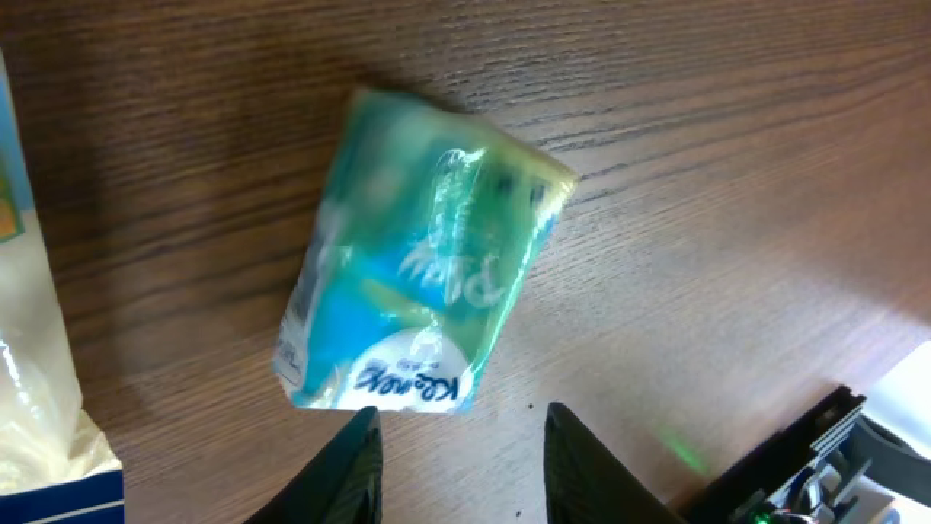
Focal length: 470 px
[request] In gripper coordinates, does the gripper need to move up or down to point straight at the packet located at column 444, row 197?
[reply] Up.
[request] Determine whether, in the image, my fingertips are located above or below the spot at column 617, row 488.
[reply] Above.
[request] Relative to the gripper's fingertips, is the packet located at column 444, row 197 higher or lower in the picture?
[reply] Higher.
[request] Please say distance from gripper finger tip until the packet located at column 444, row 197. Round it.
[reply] 5 cm.
